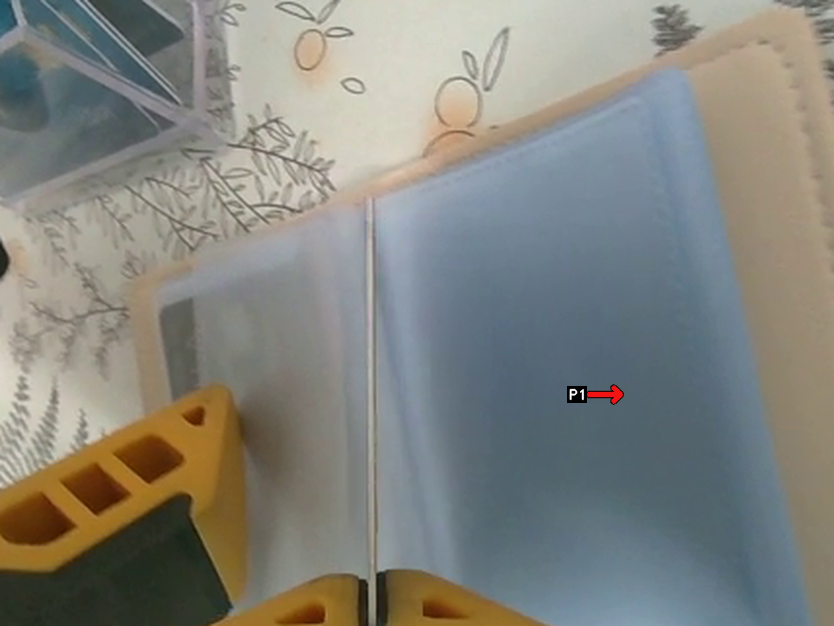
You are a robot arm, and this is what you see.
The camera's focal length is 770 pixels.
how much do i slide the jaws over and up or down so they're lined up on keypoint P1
Right: 4cm, up: 1cm.
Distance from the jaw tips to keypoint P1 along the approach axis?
Approx. 3cm.
